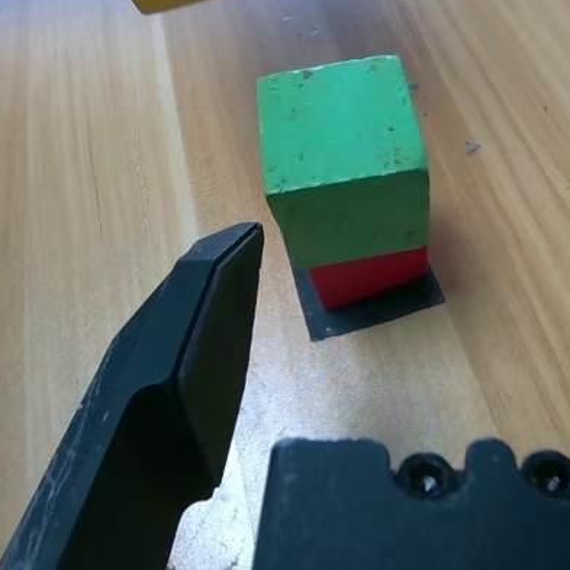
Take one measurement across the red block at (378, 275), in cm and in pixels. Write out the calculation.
Actual size ≈ 3.9 cm
Endpoints: (316, 291), (427, 263)
Apparent size = √((427 − 316)² + (291 − 263)²) = 114 px
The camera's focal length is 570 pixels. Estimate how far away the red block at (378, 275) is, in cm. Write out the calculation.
Distance = focal length × actual size / apparent size = 570 × 3.9 / 114 = 19.5 cm
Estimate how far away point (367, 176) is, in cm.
13.0
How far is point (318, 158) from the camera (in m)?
0.13
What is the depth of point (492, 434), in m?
0.17
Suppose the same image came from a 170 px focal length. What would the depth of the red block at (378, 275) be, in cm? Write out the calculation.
Distance = focal length × actual size / apparent size = 170 × 3.9 / 114 = 5.8 cm
